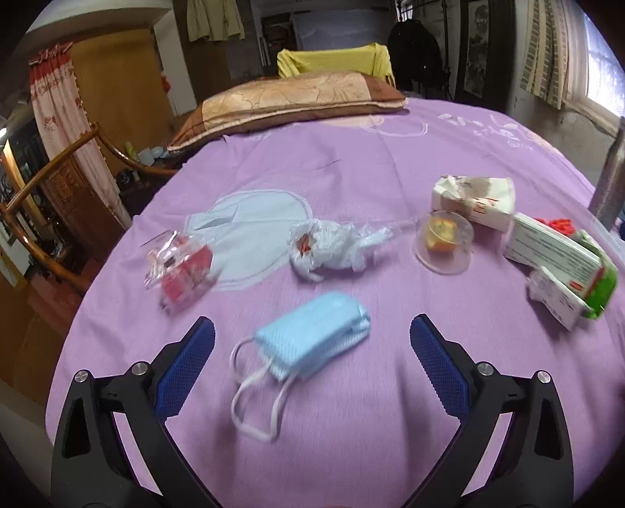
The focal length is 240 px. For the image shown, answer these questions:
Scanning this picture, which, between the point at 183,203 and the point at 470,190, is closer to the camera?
the point at 470,190

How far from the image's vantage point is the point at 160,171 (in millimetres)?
742

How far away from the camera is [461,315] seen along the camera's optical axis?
0.504ft

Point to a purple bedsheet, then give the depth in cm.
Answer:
(351,164), 31.7 cm

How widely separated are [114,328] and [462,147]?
56.4 centimetres

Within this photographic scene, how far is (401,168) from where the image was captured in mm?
304

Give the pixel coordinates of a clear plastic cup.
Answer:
(443, 242)

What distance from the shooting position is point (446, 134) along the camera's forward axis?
393 mm

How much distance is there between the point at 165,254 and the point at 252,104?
0.446 metres

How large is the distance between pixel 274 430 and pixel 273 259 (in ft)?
0.470

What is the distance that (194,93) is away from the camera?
70.24 inches

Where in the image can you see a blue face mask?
[312, 340]

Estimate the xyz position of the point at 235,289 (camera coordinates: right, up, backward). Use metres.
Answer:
(-0.066, -0.033, -0.197)

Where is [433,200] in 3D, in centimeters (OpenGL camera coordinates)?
(12.0, 5.0, -21.6)

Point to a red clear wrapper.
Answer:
(180, 269)

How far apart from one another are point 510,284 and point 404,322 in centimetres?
11.3

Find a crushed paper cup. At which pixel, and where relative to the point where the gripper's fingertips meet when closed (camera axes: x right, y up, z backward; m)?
[473,199], offset (0.146, 0.081, -0.051)

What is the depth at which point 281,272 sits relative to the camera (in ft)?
0.670

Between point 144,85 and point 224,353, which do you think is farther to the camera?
point 144,85

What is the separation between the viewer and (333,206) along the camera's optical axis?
25.9 cm

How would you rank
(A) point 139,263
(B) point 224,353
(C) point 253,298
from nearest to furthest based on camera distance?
(B) point 224,353 → (C) point 253,298 → (A) point 139,263

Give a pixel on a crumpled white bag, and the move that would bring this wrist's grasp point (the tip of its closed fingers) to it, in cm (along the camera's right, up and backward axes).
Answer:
[332, 250], offset (1.5, 3.5, -4.8)

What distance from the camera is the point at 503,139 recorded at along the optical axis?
1.248ft
